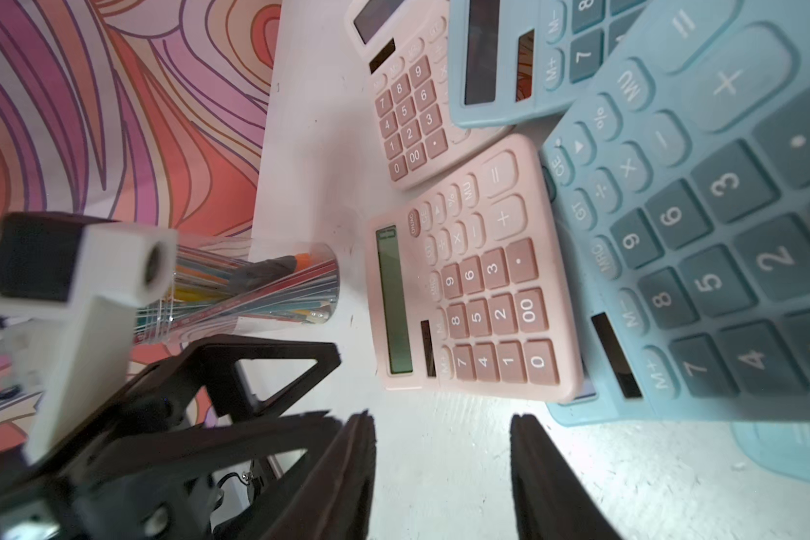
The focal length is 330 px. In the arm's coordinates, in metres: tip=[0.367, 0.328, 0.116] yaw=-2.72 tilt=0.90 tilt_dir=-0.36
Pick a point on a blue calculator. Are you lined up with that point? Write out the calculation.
Blue calculator: pixel (754, 208)
Going straight down, the gripper lands at: (552, 385)
Error right in the picture ≈ 0.071 m
Error up in the picture ≈ 0.060 m
Picture right, in the arm's axes = (cos(yaw), sin(yaw)) = (cos(-2.72), sin(-2.72)) = (-0.912, -0.409)
Picture up, in the arm's axes = (-sin(yaw), cos(yaw)) = (0.409, -0.912)
Move = error right × picture right + error up × picture up = 0.071 × (-0.912, -0.409) + 0.060 × (0.409, -0.912) = (-0.040, -0.084) m
Goal = tip + move = (0.367, 0.328) + (-0.040, -0.084) = (0.327, 0.244) m
Length of the move = √((-0.040)² + (-0.084)²) = 0.093 m
Lined up (within 0.02 m)? 0.093 ≥ 0.02, so no
